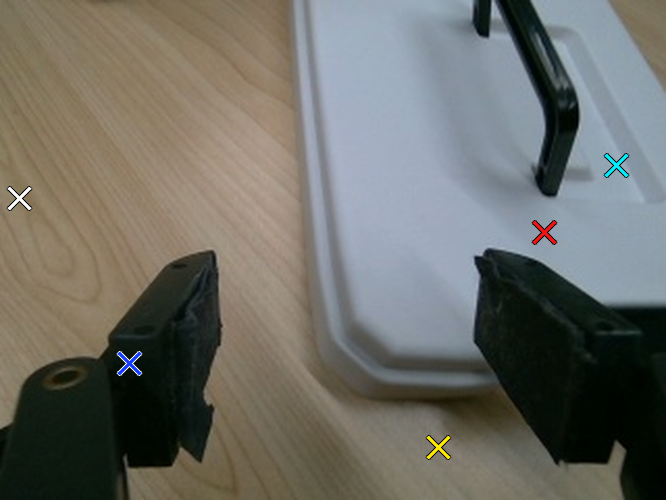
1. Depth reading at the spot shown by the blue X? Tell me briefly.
About 6.7 centimeters from the camera.
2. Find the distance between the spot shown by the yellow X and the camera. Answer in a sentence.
I'd say 15.1 centimeters.
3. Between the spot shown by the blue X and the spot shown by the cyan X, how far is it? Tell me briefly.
Somewhere around 21.2 centimeters.
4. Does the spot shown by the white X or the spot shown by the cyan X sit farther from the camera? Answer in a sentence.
It would be the spot shown by the cyan X.
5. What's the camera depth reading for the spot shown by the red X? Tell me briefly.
Roughly 16.5 centimeters from the viewpoint.
